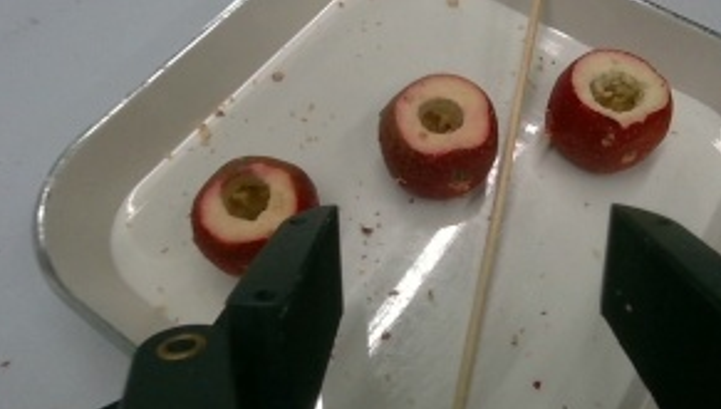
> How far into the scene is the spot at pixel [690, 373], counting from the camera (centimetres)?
6.4 cm
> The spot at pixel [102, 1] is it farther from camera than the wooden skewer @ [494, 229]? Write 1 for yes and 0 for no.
1
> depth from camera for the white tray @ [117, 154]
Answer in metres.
0.143 m
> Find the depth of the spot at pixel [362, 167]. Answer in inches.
5.7 in
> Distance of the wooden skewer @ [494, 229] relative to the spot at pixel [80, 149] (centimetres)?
10.2 cm
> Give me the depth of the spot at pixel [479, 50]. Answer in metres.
0.162 m
